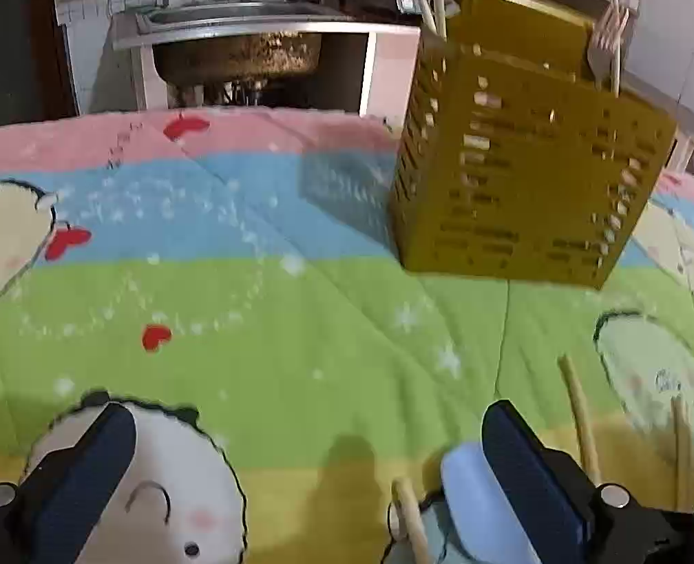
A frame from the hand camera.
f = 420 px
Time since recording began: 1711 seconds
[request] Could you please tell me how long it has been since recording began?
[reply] 1711 seconds
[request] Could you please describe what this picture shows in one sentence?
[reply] A gripper is above a colourful striped cloth with cartoon faces, with a gold slotted utensil holder, some thin wooden sticks and a light blue object on it, and a metal sink in the background.
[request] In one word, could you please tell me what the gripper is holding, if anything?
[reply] Nothing
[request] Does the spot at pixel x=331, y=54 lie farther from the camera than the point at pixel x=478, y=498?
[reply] yep
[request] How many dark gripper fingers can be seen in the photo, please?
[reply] There are two gripper fingers.
